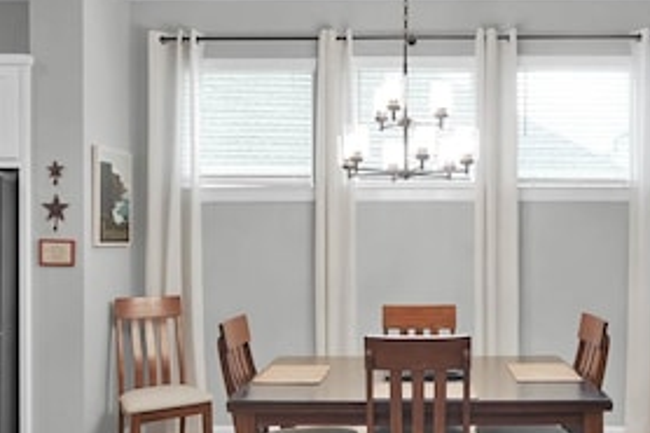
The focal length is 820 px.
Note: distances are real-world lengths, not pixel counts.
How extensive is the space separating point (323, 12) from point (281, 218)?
1.35m

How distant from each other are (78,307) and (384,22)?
2.54 meters

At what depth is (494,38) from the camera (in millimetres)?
5091

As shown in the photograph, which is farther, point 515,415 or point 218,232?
point 218,232

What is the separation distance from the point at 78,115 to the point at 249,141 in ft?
3.67

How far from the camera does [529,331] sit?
5.10 meters

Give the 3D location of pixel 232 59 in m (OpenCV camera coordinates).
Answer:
(-0.58, -1.01, 5.41)

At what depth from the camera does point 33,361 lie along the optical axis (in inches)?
185

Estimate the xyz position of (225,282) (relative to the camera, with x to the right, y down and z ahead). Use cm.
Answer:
(-62, 43, 536)

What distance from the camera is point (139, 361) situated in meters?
4.86

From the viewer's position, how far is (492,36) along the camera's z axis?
5082mm

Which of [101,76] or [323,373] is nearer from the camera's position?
[323,373]

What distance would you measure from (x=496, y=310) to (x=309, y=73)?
1941 millimetres

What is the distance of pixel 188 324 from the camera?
17.2 ft

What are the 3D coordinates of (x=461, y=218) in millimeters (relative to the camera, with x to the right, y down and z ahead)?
(890, 17, 5186)

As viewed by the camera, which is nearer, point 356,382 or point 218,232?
point 356,382

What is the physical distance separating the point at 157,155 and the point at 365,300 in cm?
161

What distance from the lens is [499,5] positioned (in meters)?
5.19

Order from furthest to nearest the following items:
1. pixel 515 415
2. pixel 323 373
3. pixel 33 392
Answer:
pixel 33 392
pixel 323 373
pixel 515 415

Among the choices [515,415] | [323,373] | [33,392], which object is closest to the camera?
[515,415]

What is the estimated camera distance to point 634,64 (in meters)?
5.03

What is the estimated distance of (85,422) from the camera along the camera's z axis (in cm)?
470

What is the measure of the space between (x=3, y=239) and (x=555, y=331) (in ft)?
10.8
